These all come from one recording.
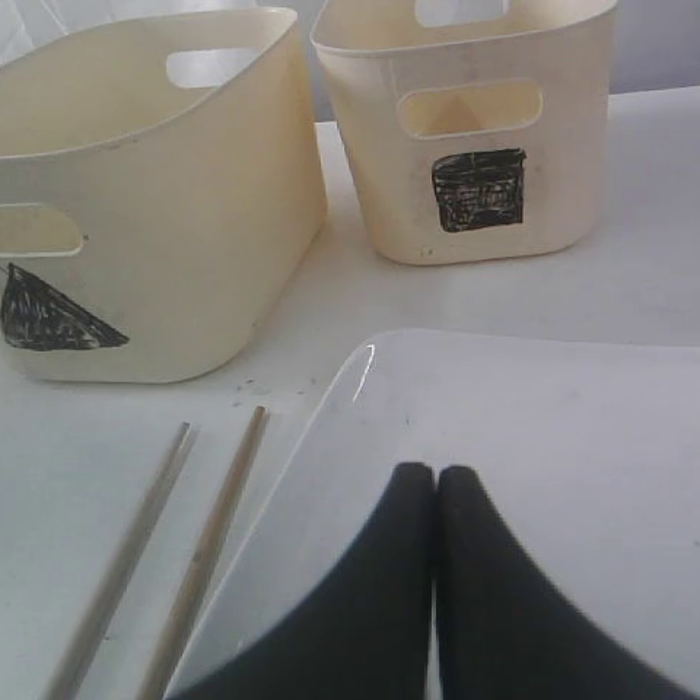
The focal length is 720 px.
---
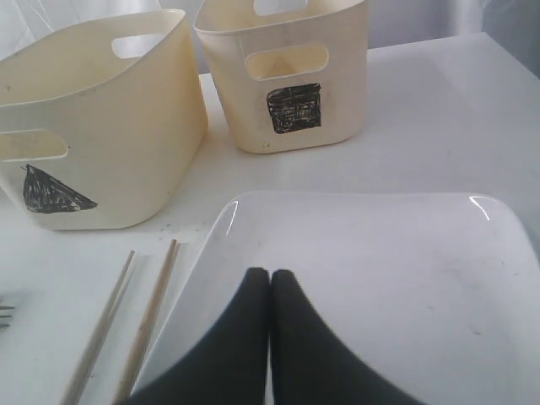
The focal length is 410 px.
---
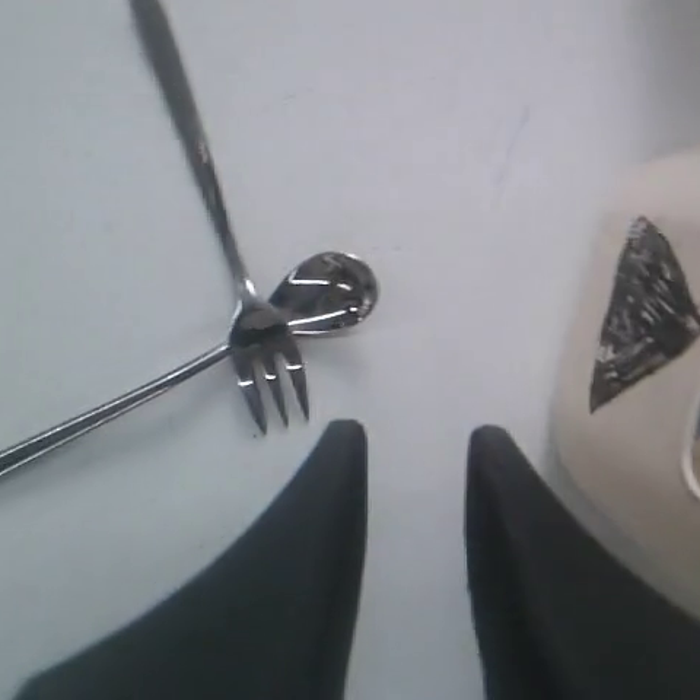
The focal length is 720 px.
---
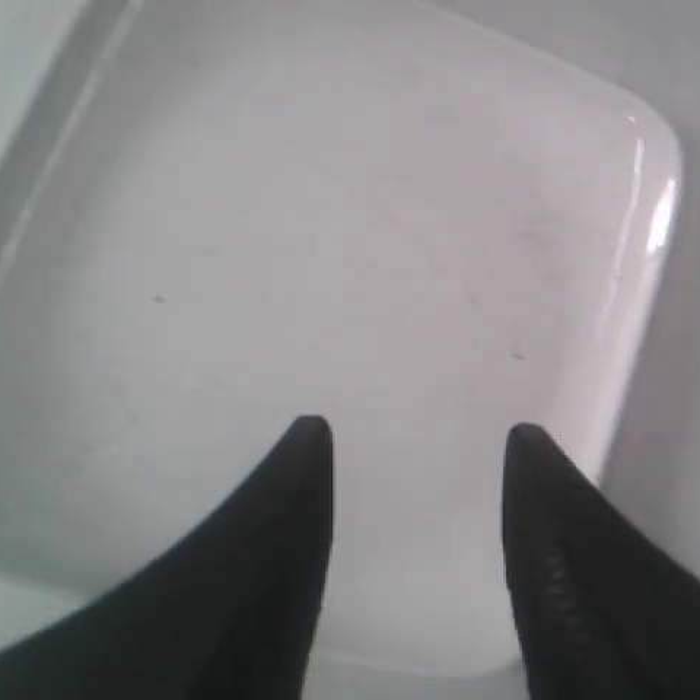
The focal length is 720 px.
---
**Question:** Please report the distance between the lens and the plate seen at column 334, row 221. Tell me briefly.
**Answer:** Somewhere near 28.7 cm.

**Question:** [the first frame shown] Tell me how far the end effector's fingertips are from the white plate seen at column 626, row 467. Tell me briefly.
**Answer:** Approximately 21.6 cm.

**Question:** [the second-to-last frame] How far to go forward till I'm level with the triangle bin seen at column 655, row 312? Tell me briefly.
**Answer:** 13.2 cm more.

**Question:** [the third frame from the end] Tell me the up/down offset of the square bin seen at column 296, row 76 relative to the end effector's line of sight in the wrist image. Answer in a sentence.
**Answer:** Moving 3.0 cm up aligns it.

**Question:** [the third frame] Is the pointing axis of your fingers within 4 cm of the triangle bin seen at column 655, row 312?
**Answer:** Nope.

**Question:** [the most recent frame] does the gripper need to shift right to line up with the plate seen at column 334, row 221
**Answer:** Nope.

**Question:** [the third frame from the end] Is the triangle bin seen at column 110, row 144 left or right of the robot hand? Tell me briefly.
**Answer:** From what I can see, left.

